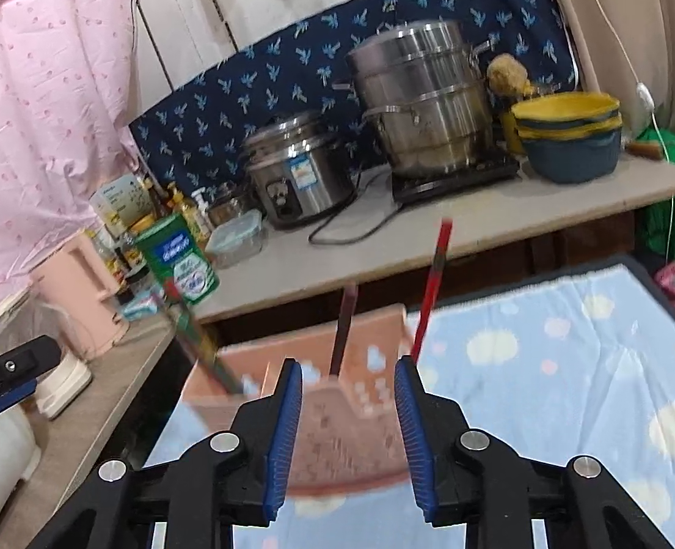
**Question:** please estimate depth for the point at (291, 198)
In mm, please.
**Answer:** I'd estimate 897 mm.

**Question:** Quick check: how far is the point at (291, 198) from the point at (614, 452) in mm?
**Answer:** approx 821 mm

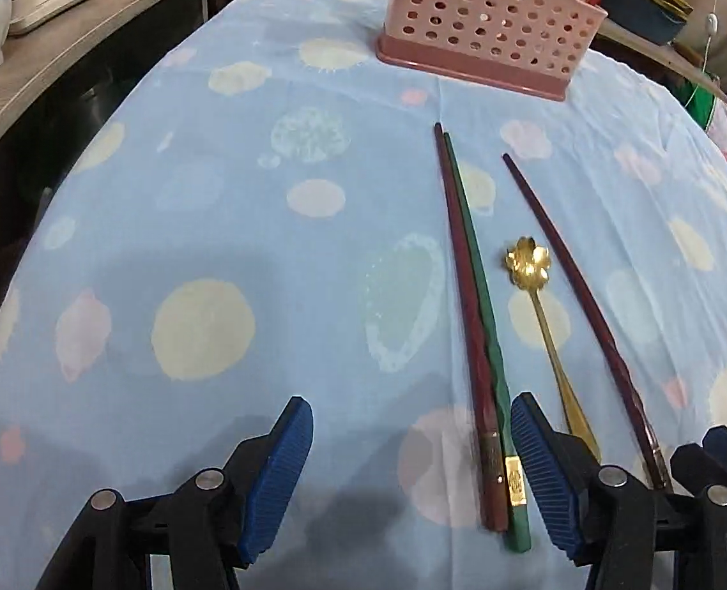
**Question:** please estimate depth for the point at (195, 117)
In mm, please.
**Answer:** I'd estimate 228 mm.

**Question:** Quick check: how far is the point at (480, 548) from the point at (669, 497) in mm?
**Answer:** approx 81 mm

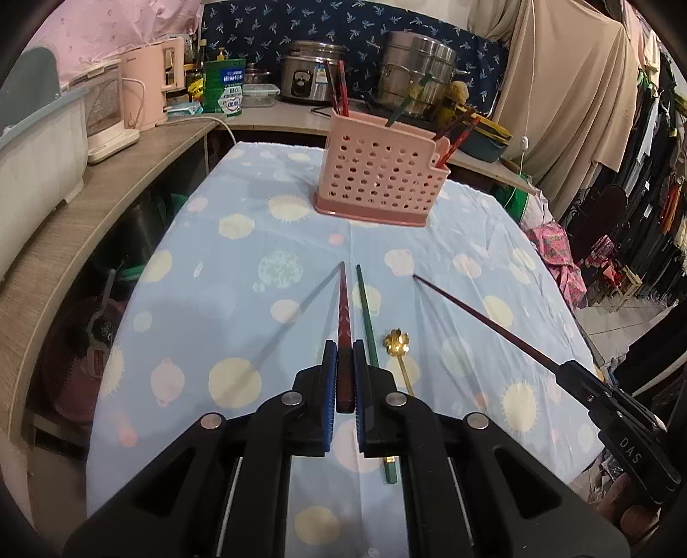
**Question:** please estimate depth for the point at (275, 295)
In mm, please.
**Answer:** I'd estimate 266 mm.

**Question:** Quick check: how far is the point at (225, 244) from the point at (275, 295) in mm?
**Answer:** approx 97 mm

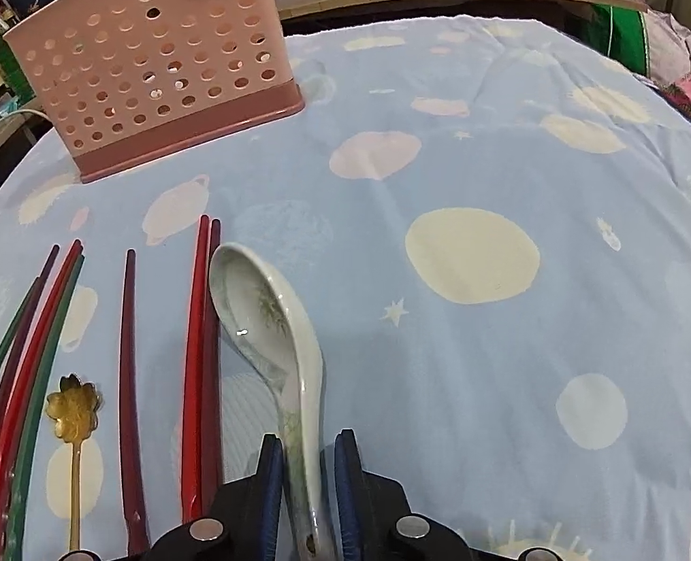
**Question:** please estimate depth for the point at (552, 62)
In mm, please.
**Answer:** I'd estimate 303 mm.

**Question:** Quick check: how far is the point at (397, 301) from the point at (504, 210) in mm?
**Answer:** approx 69 mm

